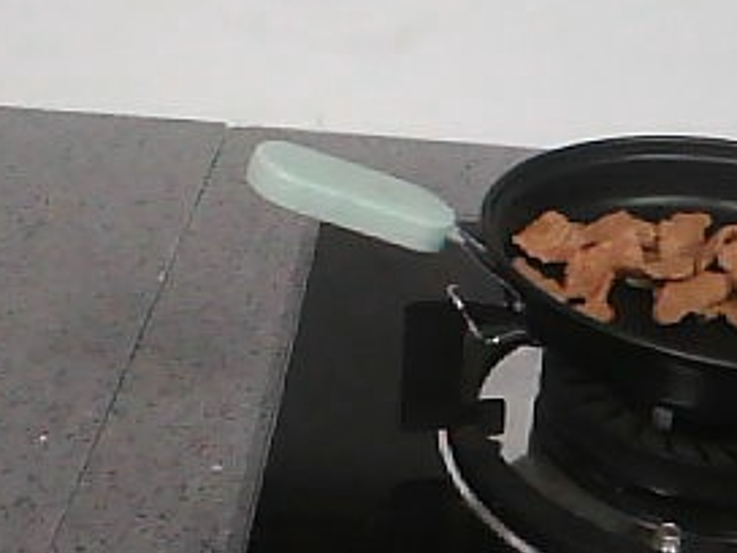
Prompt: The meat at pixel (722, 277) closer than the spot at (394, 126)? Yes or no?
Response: Yes.

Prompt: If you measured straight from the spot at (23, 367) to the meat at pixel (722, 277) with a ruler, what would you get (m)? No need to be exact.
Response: 0.26 metres.

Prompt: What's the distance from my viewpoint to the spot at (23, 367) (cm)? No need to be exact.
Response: 51 centimetres.

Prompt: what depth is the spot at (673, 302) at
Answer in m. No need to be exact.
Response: 0.43 metres.

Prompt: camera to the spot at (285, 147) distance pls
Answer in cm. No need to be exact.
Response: 40 centimetres.

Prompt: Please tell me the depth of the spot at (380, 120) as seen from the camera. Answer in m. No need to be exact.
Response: 0.71 metres.

